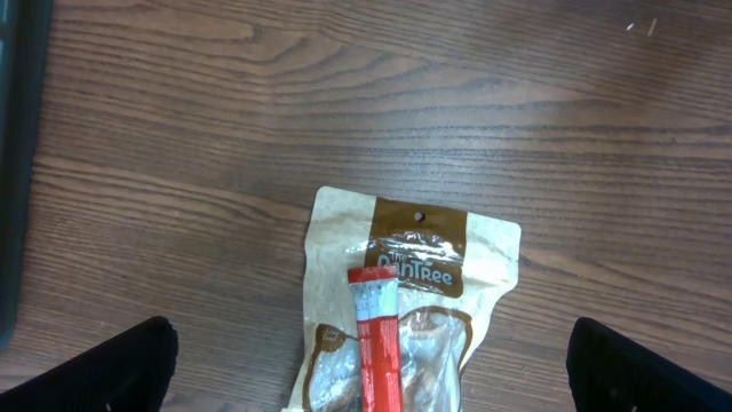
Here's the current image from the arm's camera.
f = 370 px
- With 30 cm more along my pointing direction, would I still be short of the tan snack pouch near [451, 247]?
a. Yes
b. No
- b.
- Tell me the sideways offset of the tan snack pouch near [451, 247] relative to the end effector.
a. right 6.0 cm
b. left 6.0 cm
- a.
